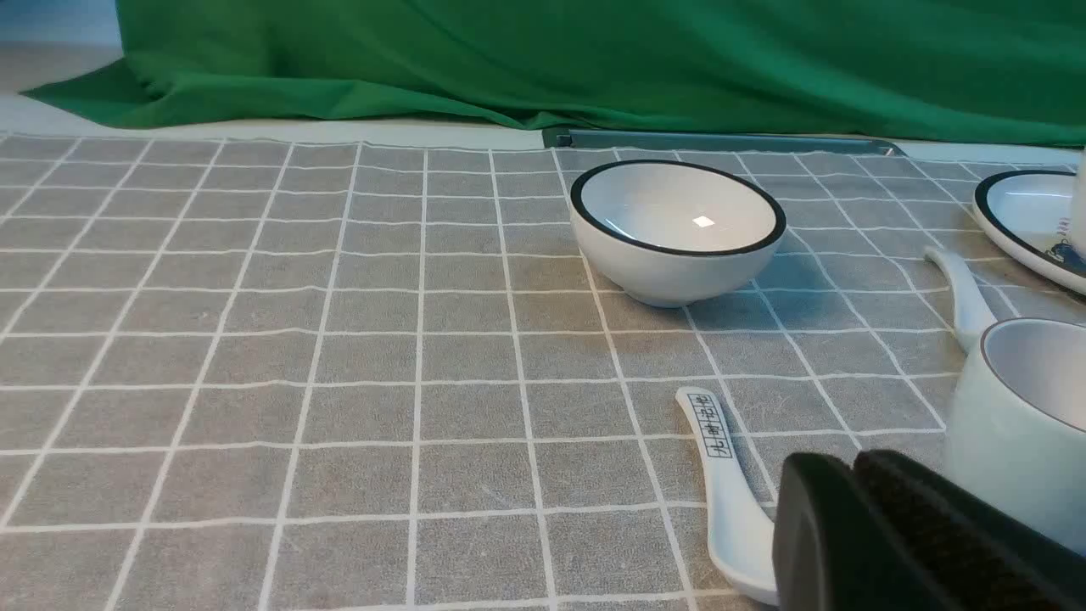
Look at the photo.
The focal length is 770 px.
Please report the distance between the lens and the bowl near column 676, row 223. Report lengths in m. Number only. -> 0.447
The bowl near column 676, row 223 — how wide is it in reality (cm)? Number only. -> 10.6
